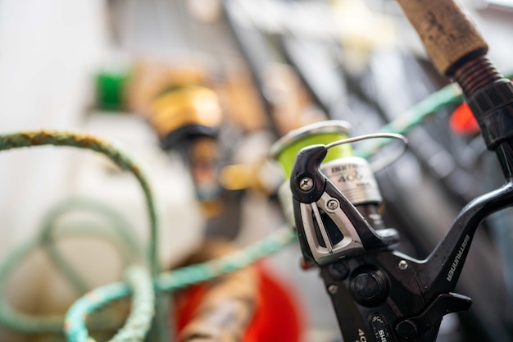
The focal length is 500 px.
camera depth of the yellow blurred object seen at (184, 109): 415 mm.
